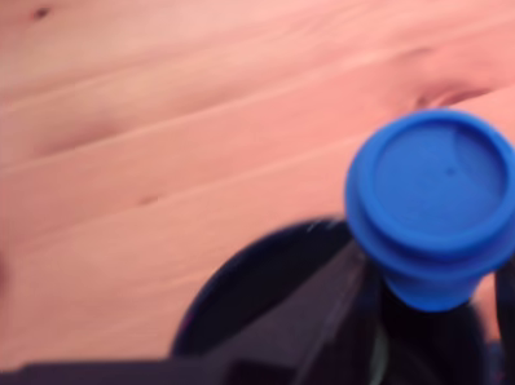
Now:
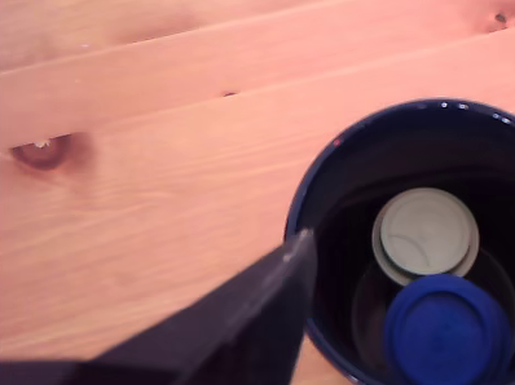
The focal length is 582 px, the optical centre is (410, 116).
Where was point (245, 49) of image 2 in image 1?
[165, 154]
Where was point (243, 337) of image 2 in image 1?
on the gripper
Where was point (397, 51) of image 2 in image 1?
[321, 143]
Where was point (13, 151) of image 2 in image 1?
out of view
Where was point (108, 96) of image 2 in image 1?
[21, 215]
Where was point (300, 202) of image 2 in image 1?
moved
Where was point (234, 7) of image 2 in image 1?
[156, 111]
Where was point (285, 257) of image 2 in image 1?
on the gripper
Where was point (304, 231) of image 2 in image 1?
on the gripper
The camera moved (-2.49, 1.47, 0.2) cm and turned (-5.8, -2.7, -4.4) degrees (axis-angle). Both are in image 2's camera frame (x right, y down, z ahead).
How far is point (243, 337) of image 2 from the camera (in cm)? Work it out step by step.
Same point in image 1: it moves with the camera, so can't triangulate
Depth by eye ≈ 8.9 cm
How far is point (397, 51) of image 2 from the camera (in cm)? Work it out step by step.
Same point in image 1: (321, 143)
Lens distortion: small
With the camera's turn undone = (321, 143) rotated by (5.8, 2.7, 4.4) degrees = (349, 78)
Parallax in x = 349 - 397 = -48 px
Pixels from centre = 349 - 410 = -61 px
Depth = (focal length * move right - pixels from centre * move ahead) / parallax = (582 * (-2.49) - (-61) * 0.2) / (-48) = (-1449.18 - (-12.2)) / (-48) = -1436.98 / (-48) = 29.9 cm
